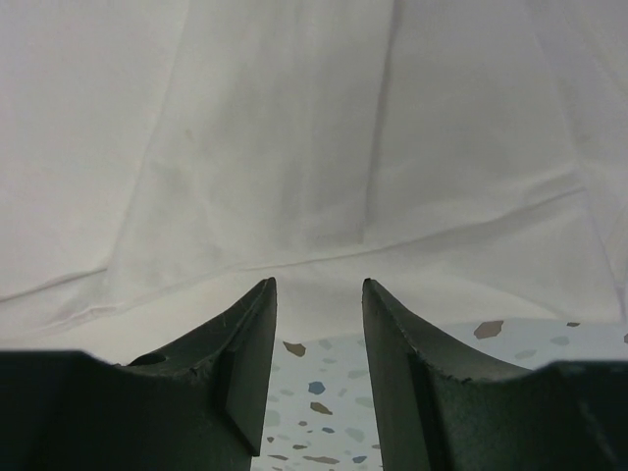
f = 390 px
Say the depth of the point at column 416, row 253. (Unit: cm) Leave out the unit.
18.8
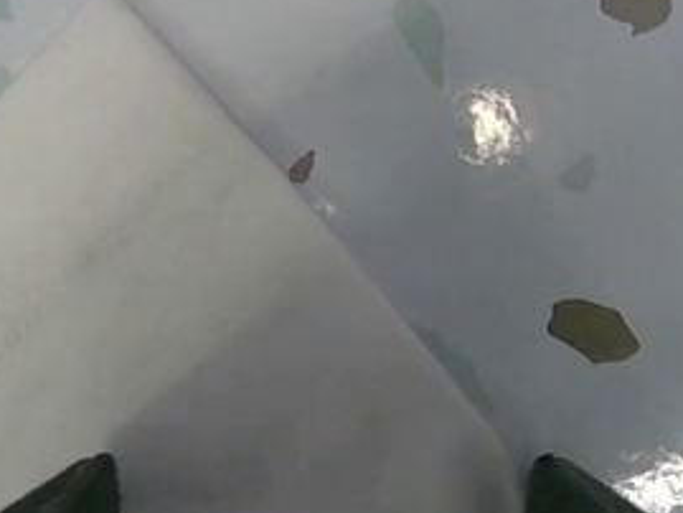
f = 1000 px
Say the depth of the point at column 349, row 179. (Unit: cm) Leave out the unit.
14.7
